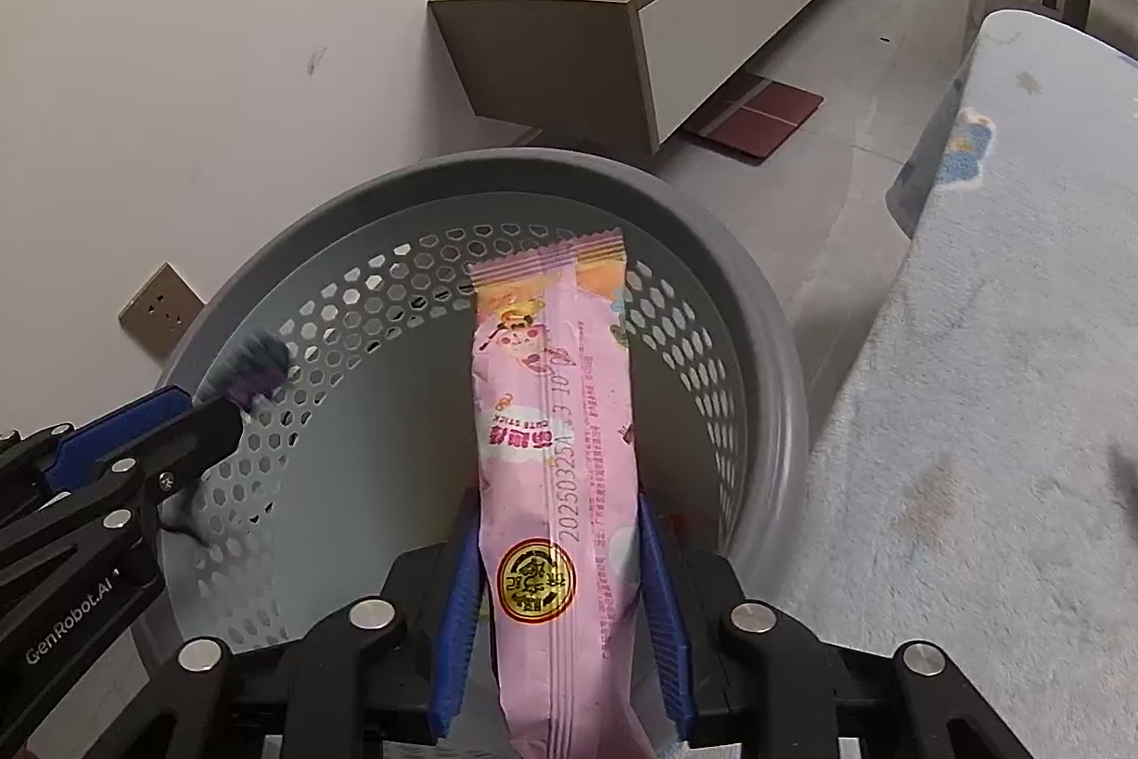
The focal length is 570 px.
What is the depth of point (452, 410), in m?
0.352
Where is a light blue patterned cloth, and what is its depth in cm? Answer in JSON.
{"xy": [1024, 508], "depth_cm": 12.7}
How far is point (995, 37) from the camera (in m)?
0.262
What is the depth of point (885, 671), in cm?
6.7
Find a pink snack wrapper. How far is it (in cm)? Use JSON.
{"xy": [550, 358], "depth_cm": 12.3}
